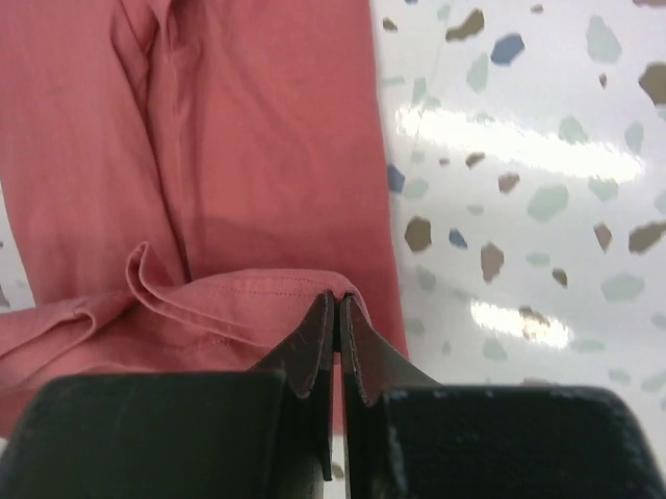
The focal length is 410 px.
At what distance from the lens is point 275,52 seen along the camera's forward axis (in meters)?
0.206

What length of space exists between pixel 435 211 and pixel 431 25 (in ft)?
0.298

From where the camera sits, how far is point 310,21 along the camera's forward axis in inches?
7.80

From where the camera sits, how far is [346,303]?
13.2 cm

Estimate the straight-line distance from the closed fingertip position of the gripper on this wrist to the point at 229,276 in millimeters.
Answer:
63

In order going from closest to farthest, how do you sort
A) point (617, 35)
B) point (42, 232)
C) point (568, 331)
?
point (617, 35)
point (568, 331)
point (42, 232)

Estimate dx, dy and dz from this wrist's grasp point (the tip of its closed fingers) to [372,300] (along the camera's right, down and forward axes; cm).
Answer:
(1.8, 0.6, 7.2)

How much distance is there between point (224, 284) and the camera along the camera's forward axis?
18.6 cm

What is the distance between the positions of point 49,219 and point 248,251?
132 mm

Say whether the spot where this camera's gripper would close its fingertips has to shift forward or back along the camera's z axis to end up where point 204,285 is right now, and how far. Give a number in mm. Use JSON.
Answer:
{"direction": "forward", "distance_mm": 41}

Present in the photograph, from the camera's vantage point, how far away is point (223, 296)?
7.30 inches

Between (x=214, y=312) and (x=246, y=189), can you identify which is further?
(x=246, y=189)

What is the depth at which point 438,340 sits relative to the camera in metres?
0.231

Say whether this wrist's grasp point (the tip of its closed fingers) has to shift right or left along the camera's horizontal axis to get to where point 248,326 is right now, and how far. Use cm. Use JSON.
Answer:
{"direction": "left", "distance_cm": 4.0}

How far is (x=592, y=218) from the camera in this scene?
7.96 inches

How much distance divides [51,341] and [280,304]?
0.380ft

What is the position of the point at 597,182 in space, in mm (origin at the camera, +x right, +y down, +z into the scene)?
(125, -36, 198)

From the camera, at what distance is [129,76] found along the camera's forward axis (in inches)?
8.57

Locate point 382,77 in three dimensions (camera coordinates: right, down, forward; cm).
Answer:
(2.1, -9.1, 20.7)

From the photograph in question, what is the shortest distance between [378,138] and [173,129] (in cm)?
11.2

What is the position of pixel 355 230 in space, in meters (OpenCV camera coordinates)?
(0.007, -0.014, 0.218)

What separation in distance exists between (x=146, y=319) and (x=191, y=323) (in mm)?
37

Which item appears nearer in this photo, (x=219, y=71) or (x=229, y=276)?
(x=229, y=276)

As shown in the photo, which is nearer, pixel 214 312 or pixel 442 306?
pixel 214 312

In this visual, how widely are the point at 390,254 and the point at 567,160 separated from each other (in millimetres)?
98

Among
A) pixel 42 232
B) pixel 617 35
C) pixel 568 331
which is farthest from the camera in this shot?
pixel 42 232

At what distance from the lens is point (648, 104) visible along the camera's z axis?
0.615 ft
